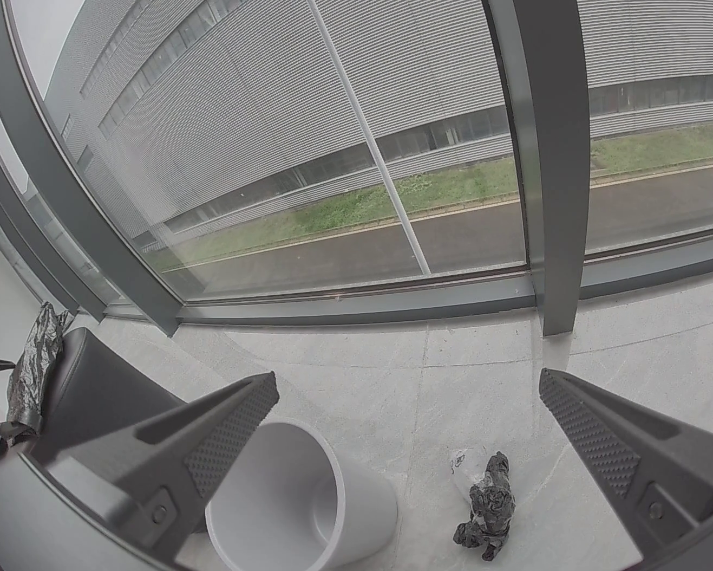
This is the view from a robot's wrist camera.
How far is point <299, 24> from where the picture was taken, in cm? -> 33.6 cm
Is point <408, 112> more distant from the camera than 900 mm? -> No
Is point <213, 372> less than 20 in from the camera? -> No
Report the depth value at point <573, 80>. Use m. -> 0.179 m
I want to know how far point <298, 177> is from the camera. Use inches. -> 22.5 in
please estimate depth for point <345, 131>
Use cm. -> 46.4 cm
